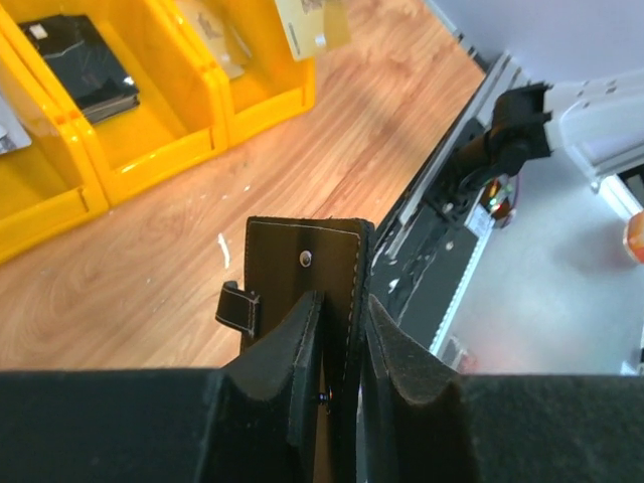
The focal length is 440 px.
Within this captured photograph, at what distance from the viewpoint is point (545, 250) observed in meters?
0.665

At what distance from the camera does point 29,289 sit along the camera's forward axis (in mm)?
338

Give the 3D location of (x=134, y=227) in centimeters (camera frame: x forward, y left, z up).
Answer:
(38.7, 16.3, 1.2)

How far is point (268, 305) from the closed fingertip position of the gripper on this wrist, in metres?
0.032

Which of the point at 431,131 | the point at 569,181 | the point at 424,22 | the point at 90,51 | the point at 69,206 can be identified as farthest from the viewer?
the point at 569,181

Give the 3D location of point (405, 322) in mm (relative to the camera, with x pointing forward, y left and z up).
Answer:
(494, -96, -93)

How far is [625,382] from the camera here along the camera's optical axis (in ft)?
0.108

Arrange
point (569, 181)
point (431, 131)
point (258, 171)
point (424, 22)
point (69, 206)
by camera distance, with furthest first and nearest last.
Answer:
1. point (569, 181)
2. point (424, 22)
3. point (431, 131)
4. point (258, 171)
5. point (69, 206)

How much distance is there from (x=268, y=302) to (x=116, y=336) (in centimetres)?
24.6

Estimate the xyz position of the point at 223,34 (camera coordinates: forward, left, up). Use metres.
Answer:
(0.475, 0.106, 0.223)

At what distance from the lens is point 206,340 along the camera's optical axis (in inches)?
15.29

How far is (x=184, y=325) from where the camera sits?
1.259 feet

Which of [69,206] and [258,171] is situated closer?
[69,206]

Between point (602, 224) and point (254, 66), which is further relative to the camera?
point (602, 224)

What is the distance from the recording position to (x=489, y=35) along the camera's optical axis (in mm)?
773

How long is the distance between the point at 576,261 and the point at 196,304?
61.7 centimetres

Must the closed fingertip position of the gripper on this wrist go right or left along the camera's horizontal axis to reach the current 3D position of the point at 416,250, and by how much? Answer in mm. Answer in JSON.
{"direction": "right", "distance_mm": 110}

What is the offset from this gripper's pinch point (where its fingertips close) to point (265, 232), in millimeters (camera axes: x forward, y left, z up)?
(17, 29, 23)

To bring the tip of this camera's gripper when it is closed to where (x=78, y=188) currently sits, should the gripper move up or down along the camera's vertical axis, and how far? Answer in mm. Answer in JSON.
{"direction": "up", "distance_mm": 59}

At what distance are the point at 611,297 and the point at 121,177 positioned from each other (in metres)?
0.769

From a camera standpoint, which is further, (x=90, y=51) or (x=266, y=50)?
(x=266, y=50)

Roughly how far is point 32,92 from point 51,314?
16.2 cm

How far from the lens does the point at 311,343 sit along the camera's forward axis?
0.099 metres

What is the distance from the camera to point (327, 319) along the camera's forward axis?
127 mm

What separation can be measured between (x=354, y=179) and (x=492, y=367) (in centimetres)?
29.5

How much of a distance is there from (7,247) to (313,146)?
12.10 inches

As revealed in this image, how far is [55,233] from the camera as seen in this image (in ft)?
1.089
